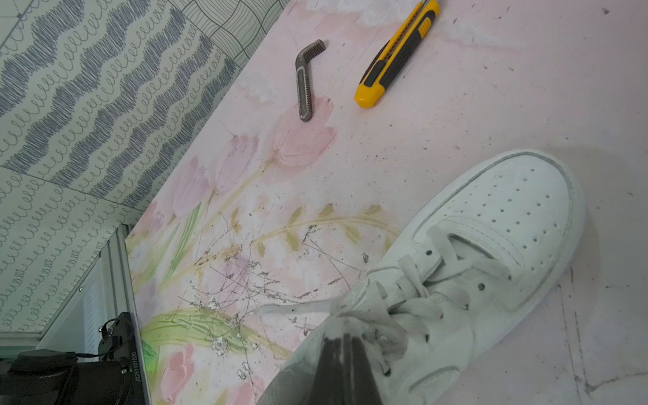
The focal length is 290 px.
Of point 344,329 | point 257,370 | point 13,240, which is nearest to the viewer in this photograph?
point 344,329

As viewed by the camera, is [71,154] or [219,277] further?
[71,154]

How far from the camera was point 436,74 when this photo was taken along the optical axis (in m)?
0.293

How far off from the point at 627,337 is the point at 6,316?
913 mm

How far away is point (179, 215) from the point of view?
0.501 metres

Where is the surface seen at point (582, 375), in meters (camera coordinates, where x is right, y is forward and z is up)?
(0.157, 0.168, -0.097)

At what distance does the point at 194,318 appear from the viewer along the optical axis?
0.390 metres

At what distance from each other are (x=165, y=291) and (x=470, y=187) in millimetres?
445

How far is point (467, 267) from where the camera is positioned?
15.1 centimetres

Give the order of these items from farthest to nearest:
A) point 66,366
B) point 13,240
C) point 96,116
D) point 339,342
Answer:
point 13,240, point 96,116, point 66,366, point 339,342

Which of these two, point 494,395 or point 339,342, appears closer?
point 339,342

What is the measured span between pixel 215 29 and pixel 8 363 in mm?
521

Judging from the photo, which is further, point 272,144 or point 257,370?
point 272,144

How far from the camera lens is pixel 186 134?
600mm

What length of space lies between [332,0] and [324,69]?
13.0 centimetres

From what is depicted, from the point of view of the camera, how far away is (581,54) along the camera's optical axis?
0.219m

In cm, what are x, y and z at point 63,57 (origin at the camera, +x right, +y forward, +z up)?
(-38.8, 44.0, 20.3)

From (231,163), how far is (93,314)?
0.376 meters

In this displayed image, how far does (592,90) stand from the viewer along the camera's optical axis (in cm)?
20.7

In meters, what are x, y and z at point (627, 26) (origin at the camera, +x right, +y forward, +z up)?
(0.239, 0.206, 0.129)

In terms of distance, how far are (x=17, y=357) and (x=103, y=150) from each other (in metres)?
0.321

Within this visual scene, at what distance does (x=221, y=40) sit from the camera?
0.545m

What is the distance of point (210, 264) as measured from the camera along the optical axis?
408mm
